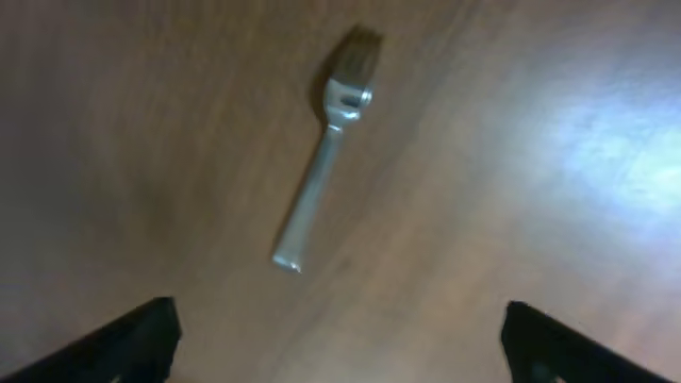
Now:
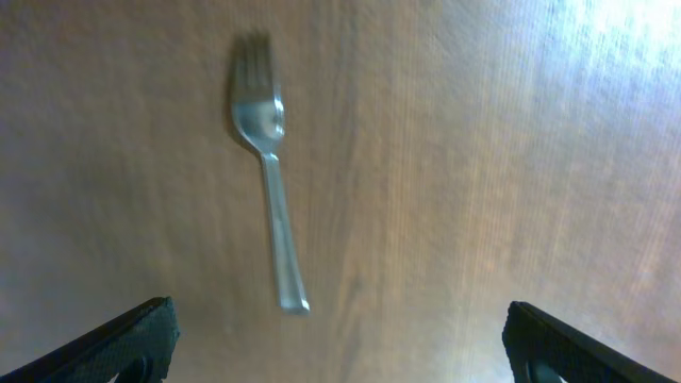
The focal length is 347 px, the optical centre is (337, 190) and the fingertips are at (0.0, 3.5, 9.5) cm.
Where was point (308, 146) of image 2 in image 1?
[366, 136]
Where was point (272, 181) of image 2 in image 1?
[325, 150]
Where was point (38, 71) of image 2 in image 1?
out of view
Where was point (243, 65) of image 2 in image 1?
[354, 48]
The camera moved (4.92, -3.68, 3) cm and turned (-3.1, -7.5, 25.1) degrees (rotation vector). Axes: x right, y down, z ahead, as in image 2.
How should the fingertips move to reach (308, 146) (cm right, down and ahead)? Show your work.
In image 1: (366, 136)
Lens distortion: small
Without the rotation = (366, 136) rotated by (3.1, 7.5, -25.1) degrees = (381, 99)
Parallax in x = 381 − 308 = 73 px
Pixels from centre = 381 − 337 = 44 px
Depth = (focal length × move right − pixels from centre × move ahead) ÷ parallax = (347 × 4.92 − 44 × 3) ÷ 73 = (1707.24 − 132) ÷ 73 = 1575.24 ÷ 73 = 21.6 cm
Right of the camera = (x − centre x) × depth ÷ focal length = (308 − 337) × 21.6 ÷ 347 = -1.8 cm
Down from the camera = (y − centre y) × depth ÷ focal length = (146 − 190) × 21.6 ÷ 347 = -2.7 cm
Offset = (right, down, depth) − fingertips = (-1.8, -2.7, 21.6) − (0.0, 3.5, 9.5) = (-1.8, -6.2, 12.1) cm
Between the fingers? no
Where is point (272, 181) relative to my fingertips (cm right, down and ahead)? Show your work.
In image 1: (325, 150)
Lens distortion: small
Without the rotation = (325, 150) rotated by (3.1, 7.5, -25.1) degrees = (349, 130)
Parallax in x = 349 − 272 = 77 px
Pixels from centre = 349 − 337 = 12 px
Depth = (focal length × move right − pixels from centre × move ahead) ÷ parallax = (347 × 4.92 − 12 × 3) ÷ 77 = (1707.24 − 36) ÷ 77 = 1671.24 ÷ 77 = 21.7 cm
Right of the camera = (x − centre x) × depth ÷ focal length = (272 − 337) × 21.7 ÷ 347 = -4.1 cm
Down from the camera = (y − centre y) × depth ÷ focal length = (181 − 190) × 21.7 ÷ 347 = -0.6 cm
Offset = (right, down, depth) − fingertips = (-4.1, -0.6, 21.7) − (0.0, 3.5, 9.5) = (-4.1, -4.1, 12.2) cm
Between the fingers? no
